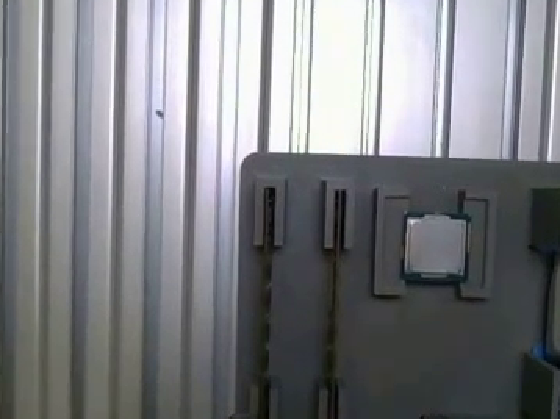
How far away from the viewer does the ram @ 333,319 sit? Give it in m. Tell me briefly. Measured from the camera, the ram @ 333,319 is 0.334 metres away.
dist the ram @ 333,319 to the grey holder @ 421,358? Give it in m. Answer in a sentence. The vector from the ram @ 333,319 to the grey holder @ 421,358 has a length of 0.055 metres.
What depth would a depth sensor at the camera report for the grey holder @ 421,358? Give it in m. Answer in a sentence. From the lens, the grey holder @ 421,358 is about 0.338 metres away.
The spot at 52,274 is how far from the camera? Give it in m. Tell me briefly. The camera depth at the spot at 52,274 is 0.343 metres.
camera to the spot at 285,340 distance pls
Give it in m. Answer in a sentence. The spot at 285,340 lies at roughly 0.337 metres from the camera.
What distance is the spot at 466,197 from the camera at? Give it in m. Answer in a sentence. The spot at 466,197 has a depth from the camera of 0.327 metres.
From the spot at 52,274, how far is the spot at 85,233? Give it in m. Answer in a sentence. From the spot at 52,274 to the spot at 85,233 it is 0.029 metres.
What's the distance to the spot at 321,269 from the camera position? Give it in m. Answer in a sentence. In camera coordinates, the spot at 321,269 has a depth of 0.336 metres.
